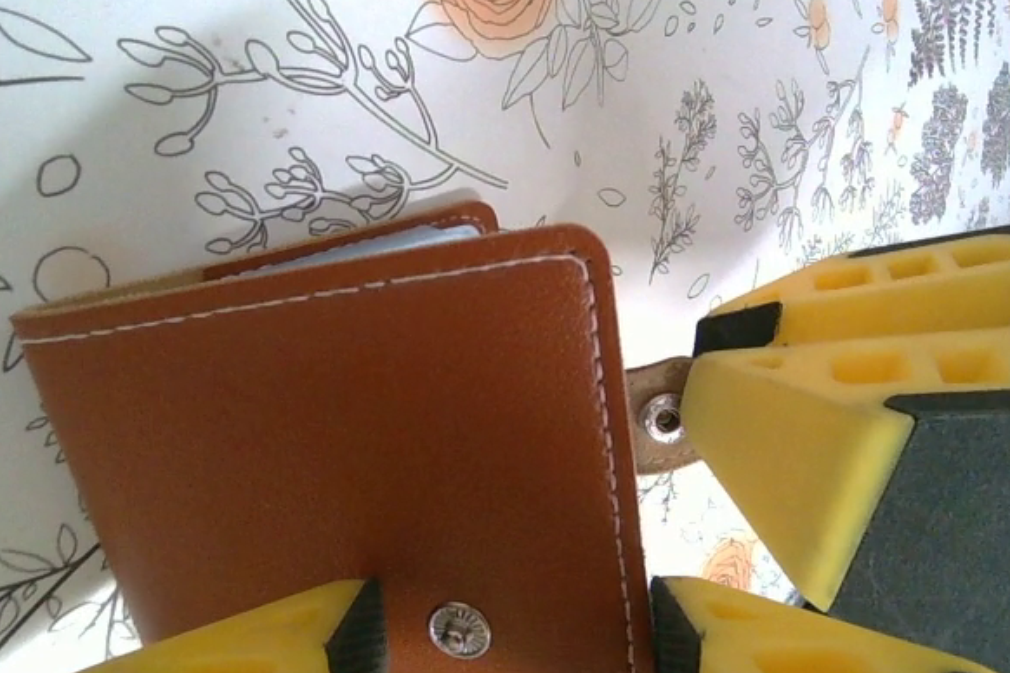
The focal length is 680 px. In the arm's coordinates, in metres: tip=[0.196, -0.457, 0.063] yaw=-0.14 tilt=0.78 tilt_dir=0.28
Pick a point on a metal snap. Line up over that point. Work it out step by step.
Metal snap: at (457, 628)
Spot straight below the gripper: (513, 607)
Offset right in the image ≈ -0.008 m
Offset up in the image ≈ -0.001 m
Image right, in the arm's axes = (cos(yaw), sin(yaw)) = (cos(-0.14), sin(-0.14)) = (0.990, -0.140)
Image up, in the arm's axes = (-sin(yaw), cos(yaw)) = (0.140, 0.990)
Move = offset right × image right + offset up × image up = -0.008 × (0.990, -0.140) + (-0.001) × (0.140, 0.990) = (-0.008, 0.000) m
Goal = tip + move = (0.196, -0.457) + (-0.008, 0.000) = (0.188, -0.457) m
Distance to move = √((-0.008)² + 0.000²) = 0.008 m
Lined up already (within 0.02 m)? 0.008 < 0.02, so yes
